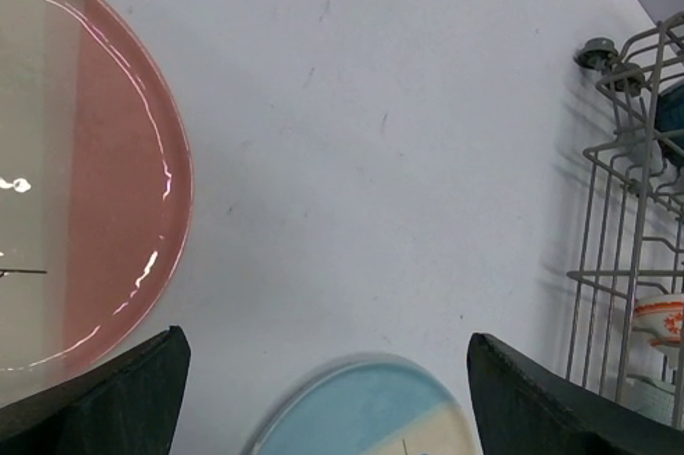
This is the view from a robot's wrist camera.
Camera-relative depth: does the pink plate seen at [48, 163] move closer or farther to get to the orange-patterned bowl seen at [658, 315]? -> farther
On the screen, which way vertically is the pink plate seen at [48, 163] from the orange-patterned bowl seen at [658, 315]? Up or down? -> up
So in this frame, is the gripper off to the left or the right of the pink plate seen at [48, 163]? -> right
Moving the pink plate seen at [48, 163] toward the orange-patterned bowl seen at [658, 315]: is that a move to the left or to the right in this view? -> right
